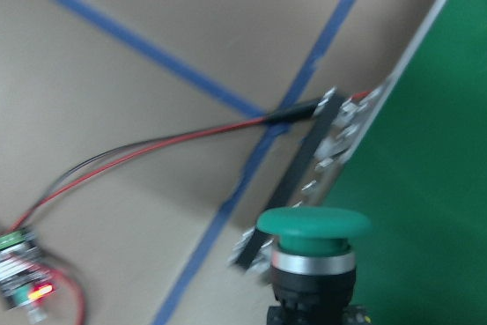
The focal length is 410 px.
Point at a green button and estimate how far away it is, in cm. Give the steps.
Pixel: (310, 231)
Edge pixels: (262, 231), (367, 231)
Size in pixels = 367 - 262 = 105 px
Real size ≈ 3.4 cm
Depth = focal length · real size / size in pixels = 410 · 3.4 / 105 = 13.3 cm
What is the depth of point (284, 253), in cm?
13.2
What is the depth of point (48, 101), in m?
0.277
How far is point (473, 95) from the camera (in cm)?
22.0
